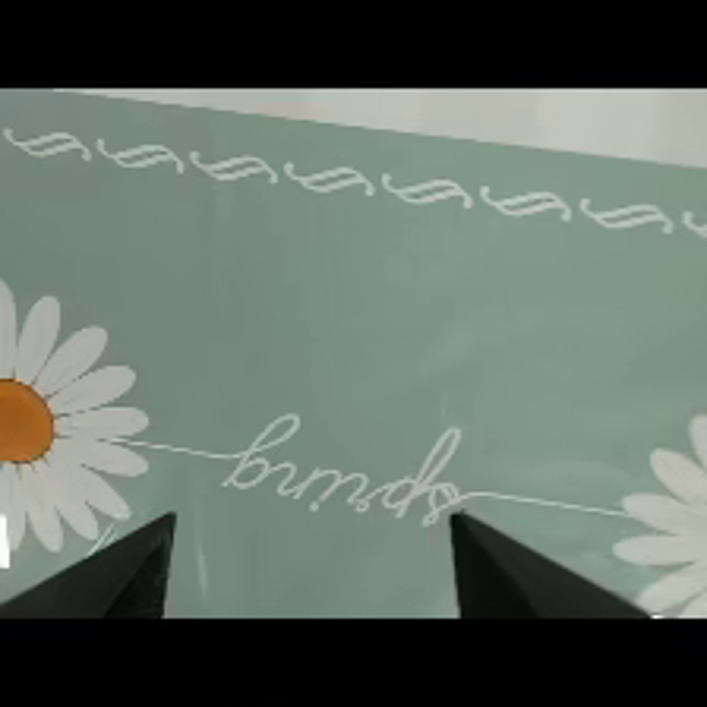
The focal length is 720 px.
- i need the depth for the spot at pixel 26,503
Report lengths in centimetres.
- 34.0 cm
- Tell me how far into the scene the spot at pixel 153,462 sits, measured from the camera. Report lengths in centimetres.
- 32.7 cm
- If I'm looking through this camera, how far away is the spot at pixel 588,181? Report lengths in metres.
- 0.270 m
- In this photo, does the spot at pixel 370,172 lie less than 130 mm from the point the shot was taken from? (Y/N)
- N
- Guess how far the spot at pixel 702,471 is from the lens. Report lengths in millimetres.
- 299 mm
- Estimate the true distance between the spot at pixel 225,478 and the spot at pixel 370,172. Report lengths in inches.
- 5.7 in
